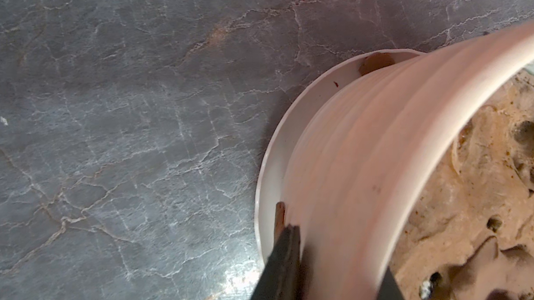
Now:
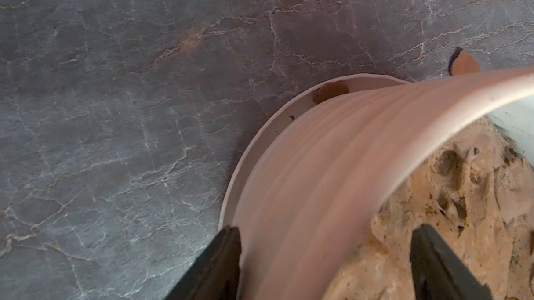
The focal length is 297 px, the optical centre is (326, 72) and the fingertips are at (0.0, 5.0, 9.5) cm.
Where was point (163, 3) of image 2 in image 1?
out of view
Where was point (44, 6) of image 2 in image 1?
[85, 6]
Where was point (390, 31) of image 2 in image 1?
[414, 18]
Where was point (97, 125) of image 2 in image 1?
[136, 116]
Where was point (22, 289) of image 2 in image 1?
[76, 267]
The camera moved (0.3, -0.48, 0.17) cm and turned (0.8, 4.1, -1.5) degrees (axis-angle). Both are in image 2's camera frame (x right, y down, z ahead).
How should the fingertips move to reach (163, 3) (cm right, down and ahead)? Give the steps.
In image 1: out of view, so can't triangulate
Estimated depth ≈ 21.4 cm
Right of the camera ≈ -11.8 cm
Down from the camera ≈ -4.7 cm
From the fingertips = (right, down, depth) - fingertips = (-11.8, -4.7, 21.4) - (0.0, 5.0, 9.5) = (-11.8, -9.7, 11.9) cm
Is that point where the fingertips would close? no
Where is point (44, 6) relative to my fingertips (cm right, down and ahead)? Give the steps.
In image 1: (85, 6)
Lens distortion: small
With the camera's turn undone = (85, 6) rotated by (-0.8, -4.1, 1.5) degrees = (50, -1)
Parallax in y = -1 - 6 = -7 px, too small to triangulate
Estimated depth ≈ 19.3 cm
Right of the camera ≈ -18.4 cm
Down from the camera ≈ -4.1 cm
From the fingertips = (right, down, depth) - fingertips = (-18.4, -4.1, 19.3) - (0.0, 5.0, 9.5) = (-18.4, -9.1, 9.8) cm
Is that point where the fingertips would close? no
